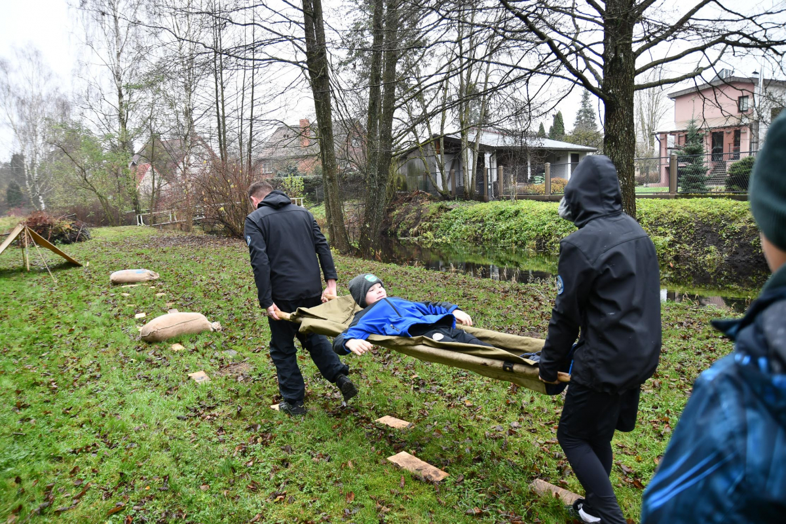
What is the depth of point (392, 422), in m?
4.55
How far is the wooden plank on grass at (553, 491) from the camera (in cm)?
340.8
